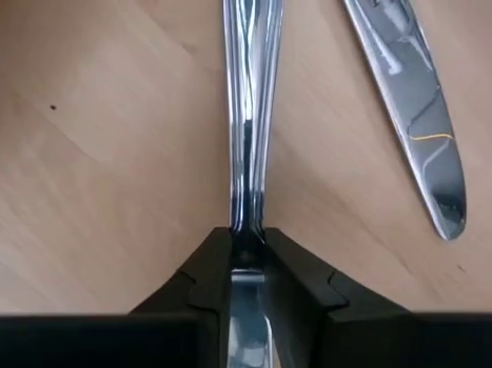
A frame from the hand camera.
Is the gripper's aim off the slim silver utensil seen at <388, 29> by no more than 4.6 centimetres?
no
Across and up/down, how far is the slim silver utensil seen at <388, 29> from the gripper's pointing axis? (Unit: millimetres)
48 to the right, 66 up
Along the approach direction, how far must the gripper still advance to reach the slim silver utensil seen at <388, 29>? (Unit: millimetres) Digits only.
30
